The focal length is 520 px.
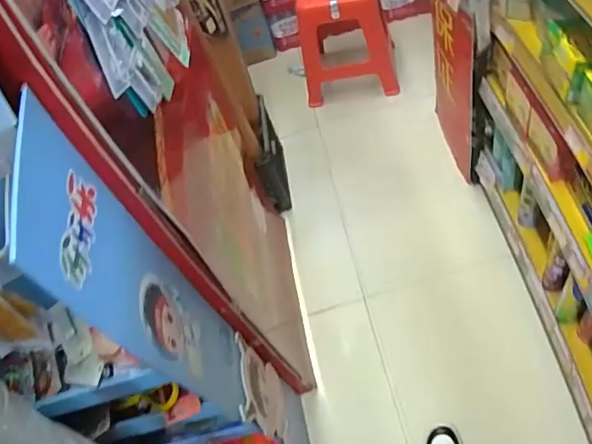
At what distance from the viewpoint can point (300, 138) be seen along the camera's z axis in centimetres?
190.7

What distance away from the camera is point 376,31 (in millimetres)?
1805

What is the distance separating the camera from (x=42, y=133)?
1.716 feet

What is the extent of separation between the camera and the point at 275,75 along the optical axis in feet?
6.87

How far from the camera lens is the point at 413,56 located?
78.42 inches

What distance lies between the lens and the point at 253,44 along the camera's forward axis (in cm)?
211.9

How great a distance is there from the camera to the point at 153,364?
701 mm

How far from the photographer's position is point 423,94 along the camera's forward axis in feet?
6.22
